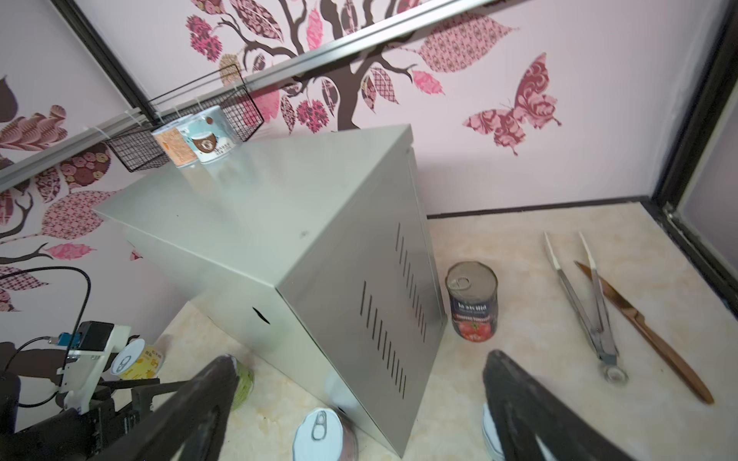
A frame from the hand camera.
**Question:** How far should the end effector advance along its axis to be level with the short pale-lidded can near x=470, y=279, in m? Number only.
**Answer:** 0.25

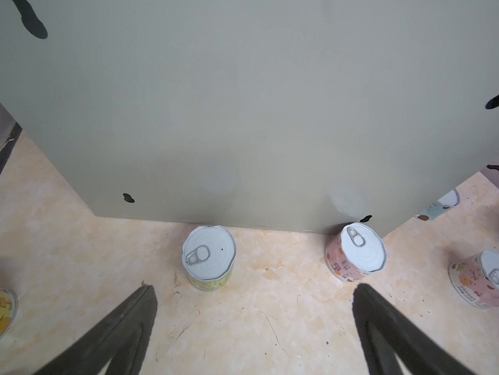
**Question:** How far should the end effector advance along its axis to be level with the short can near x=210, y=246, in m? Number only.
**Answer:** 0.16

